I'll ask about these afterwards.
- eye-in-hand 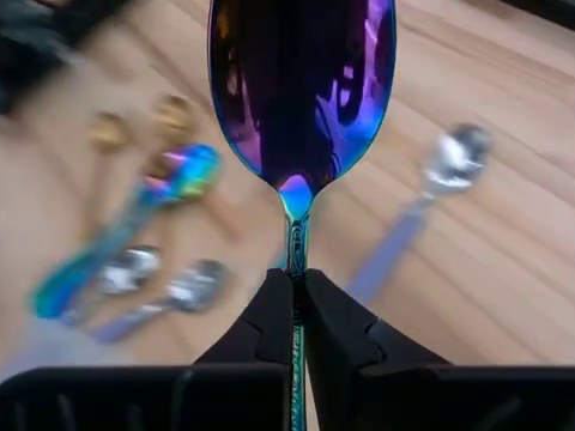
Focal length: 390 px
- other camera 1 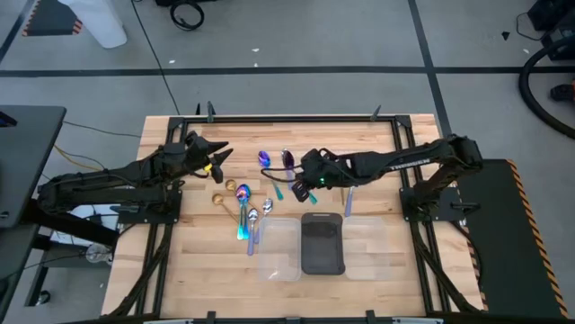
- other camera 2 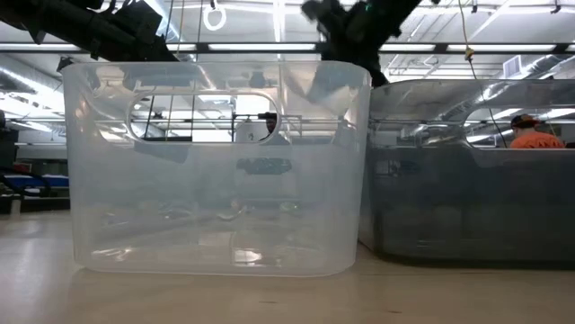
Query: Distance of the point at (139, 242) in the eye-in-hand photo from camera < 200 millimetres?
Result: No
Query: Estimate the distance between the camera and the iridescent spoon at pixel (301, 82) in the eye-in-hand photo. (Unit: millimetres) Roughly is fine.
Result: 92
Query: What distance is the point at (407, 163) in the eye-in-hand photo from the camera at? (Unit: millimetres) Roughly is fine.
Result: 305
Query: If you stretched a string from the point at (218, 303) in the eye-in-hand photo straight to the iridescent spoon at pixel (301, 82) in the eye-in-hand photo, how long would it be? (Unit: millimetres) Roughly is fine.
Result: 224
